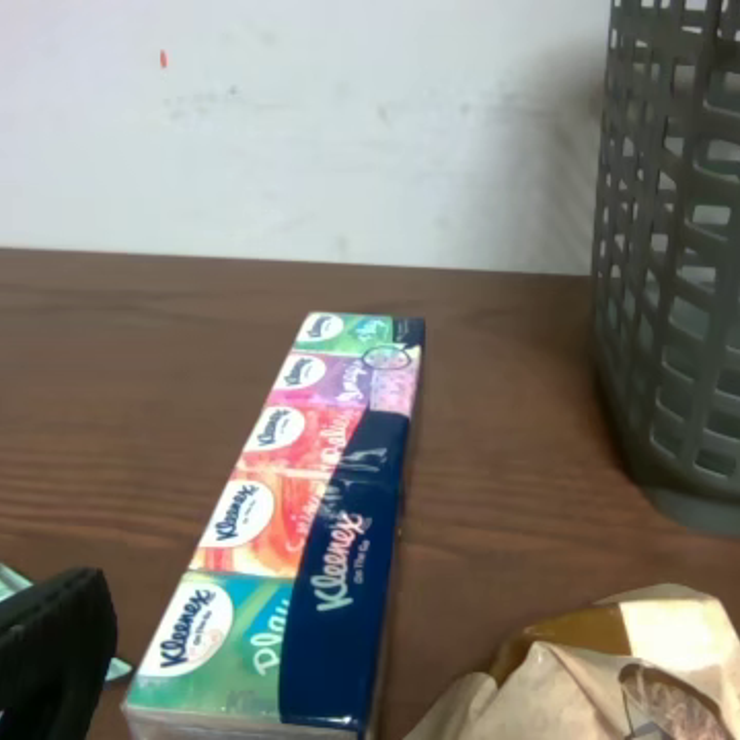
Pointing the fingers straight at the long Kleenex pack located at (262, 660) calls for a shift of 0.052 meters to the left and 0.103 meters down.
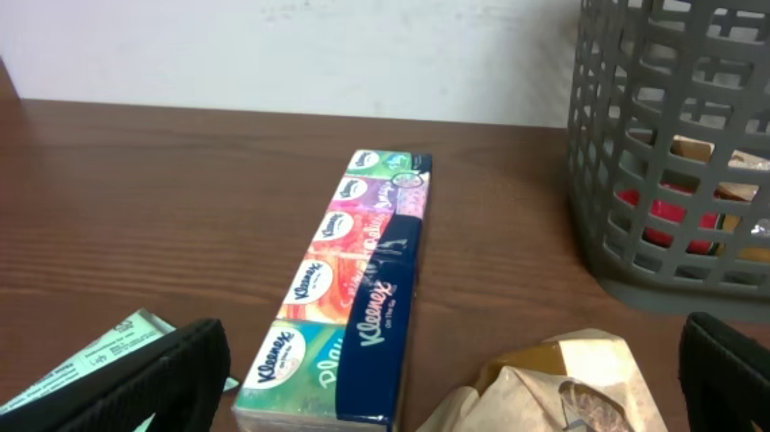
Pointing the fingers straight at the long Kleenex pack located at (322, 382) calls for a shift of 0.054 meters to the left and 0.102 meters down.
